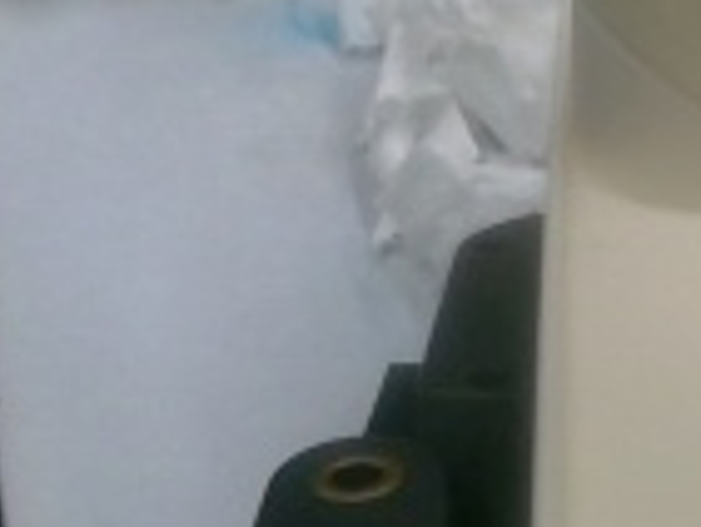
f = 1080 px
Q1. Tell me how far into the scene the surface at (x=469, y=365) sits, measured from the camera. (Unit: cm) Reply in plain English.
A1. The distance between the camera and the surface at (x=469, y=365) comes out to 8.8 cm.

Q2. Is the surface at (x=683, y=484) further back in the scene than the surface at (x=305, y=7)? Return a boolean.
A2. False

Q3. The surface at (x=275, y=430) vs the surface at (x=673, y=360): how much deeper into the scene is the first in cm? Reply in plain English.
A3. With the surface at (x=673, y=360) set to zero depth, the surface at (x=275, y=430) sits at 11.9 cm.

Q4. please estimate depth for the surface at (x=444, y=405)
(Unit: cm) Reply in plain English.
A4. Measured from the camera, the surface at (x=444, y=405) is 8.4 cm away.

